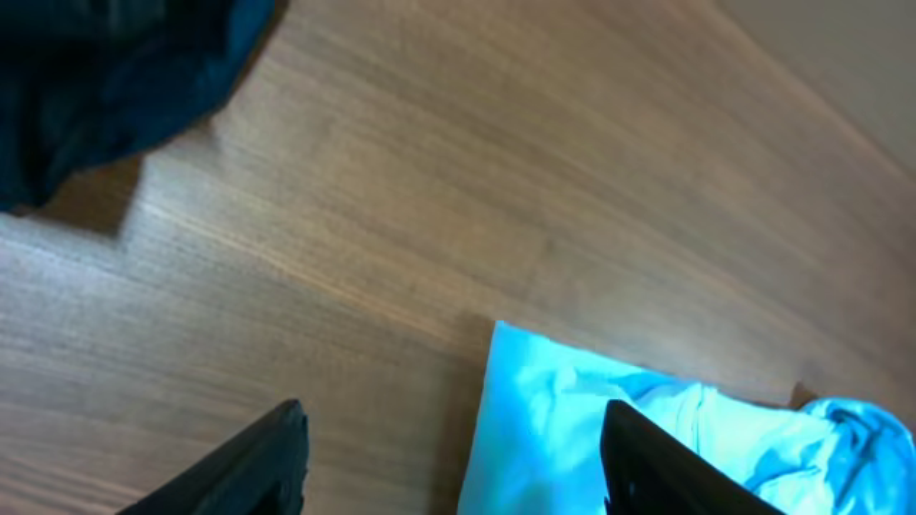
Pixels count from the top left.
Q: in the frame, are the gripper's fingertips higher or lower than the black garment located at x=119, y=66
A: lower
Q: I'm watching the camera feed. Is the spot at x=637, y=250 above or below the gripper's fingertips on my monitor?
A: above
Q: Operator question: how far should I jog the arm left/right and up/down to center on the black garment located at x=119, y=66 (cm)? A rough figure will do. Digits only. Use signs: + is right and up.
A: (-16, 6)
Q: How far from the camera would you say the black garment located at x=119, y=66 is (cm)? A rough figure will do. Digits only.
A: 21
